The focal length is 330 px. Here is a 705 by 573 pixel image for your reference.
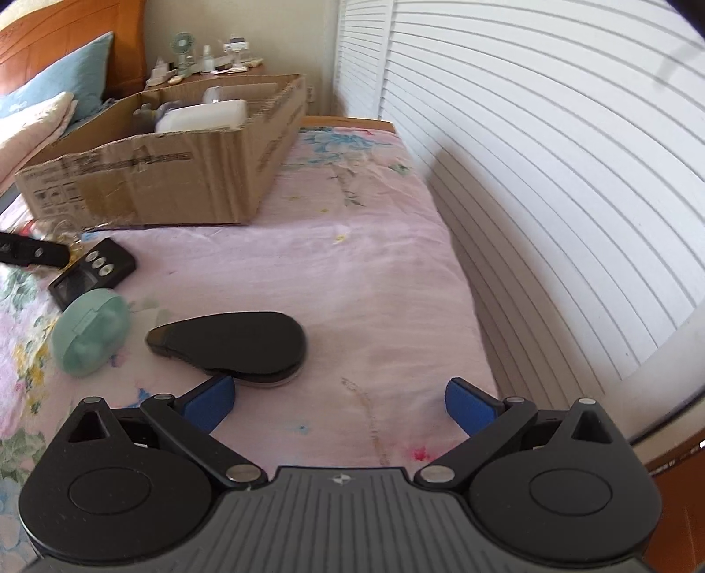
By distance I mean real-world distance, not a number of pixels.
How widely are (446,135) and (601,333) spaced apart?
0.370 m

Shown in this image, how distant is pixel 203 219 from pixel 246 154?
63mm

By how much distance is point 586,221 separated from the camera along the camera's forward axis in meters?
0.233

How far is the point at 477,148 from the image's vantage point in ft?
1.243

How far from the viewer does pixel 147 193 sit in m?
0.201

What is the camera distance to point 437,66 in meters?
0.418

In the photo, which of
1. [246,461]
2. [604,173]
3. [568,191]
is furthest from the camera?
[568,191]

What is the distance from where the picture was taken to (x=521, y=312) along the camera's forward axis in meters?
0.347

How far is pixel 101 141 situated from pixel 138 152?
0.218 m

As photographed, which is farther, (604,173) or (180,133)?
(604,173)

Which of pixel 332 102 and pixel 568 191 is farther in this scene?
pixel 332 102

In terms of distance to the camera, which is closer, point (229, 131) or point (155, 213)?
point (229, 131)

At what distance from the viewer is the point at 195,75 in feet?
3.199

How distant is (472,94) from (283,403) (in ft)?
1.447

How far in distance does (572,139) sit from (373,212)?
210 mm

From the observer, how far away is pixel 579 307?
0.255 m

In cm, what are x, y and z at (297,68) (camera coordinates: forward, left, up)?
(121.3, 21.5, 107.0)

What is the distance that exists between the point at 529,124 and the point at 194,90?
1.357 ft

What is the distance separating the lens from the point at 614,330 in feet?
0.703

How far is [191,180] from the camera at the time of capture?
196 mm

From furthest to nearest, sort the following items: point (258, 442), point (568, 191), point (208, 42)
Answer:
1. point (208, 42)
2. point (568, 191)
3. point (258, 442)

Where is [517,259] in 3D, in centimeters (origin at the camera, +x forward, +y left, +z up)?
(34.2, -20.1, 5.1)

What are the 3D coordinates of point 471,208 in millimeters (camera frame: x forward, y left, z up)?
(420, -177, 131)
